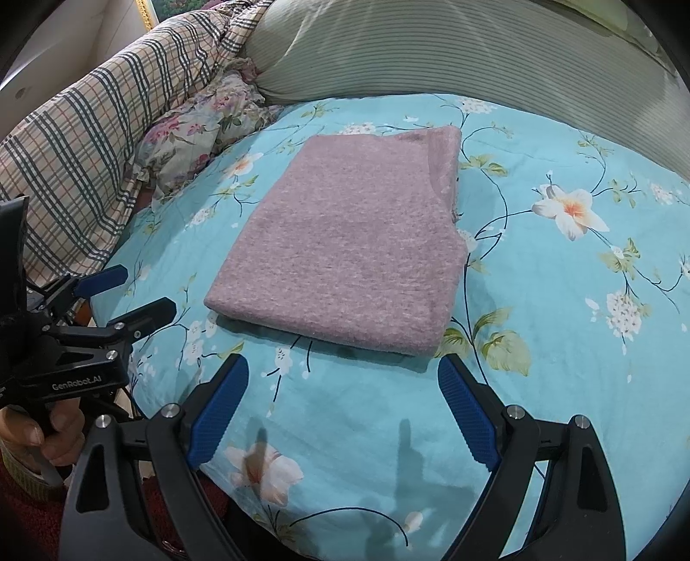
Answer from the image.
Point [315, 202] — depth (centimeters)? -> about 26.6 centimeters
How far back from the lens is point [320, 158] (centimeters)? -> about 31.5 centimeters
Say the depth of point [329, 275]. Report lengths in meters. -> about 0.219 meters
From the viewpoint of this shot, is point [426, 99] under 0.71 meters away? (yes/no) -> yes
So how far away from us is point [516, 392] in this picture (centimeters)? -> about 14.6 centimeters
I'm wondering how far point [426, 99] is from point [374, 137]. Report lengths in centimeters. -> about 20.3 centimeters
